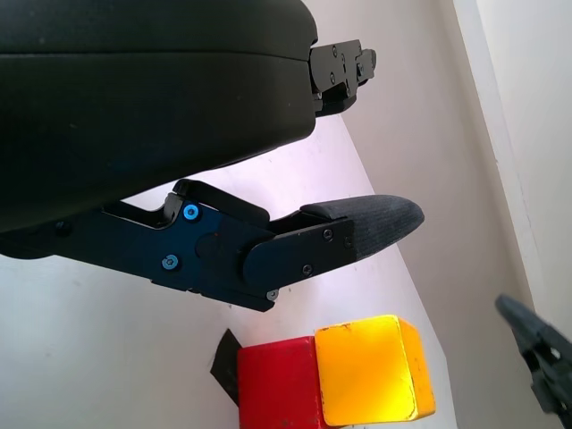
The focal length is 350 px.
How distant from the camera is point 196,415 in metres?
0.165

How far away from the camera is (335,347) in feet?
0.576

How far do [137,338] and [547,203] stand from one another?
30.52 inches

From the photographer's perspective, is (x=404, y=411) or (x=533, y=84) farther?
(x=533, y=84)

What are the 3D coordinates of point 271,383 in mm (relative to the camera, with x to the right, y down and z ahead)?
(-7, 89, 182)

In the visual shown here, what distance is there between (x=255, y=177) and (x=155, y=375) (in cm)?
18.2

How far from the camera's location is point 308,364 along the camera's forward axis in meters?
0.175

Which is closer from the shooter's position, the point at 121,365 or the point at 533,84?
the point at 121,365

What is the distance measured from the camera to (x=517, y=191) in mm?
655

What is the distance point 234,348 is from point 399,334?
0.306ft

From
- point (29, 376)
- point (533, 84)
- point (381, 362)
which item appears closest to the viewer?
point (29, 376)

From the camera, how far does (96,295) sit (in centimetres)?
14.5

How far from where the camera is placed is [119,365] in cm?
14.2

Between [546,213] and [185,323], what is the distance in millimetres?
756

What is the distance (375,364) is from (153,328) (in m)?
0.105

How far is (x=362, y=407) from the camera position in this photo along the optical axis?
0.523ft

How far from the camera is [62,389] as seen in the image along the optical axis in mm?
122

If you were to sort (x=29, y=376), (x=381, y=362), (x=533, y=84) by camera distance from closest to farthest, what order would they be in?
(x=29, y=376), (x=381, y=362), (x=533, y=84)

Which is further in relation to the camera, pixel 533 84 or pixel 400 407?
pixel 533 84

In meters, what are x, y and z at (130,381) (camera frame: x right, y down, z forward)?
(-0.064, 0.070, 0.144)

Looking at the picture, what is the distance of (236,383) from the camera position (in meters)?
0.194

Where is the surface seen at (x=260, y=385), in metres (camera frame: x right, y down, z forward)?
(-0.013, 0.092, 0.185)

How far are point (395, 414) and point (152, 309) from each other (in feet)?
0.393
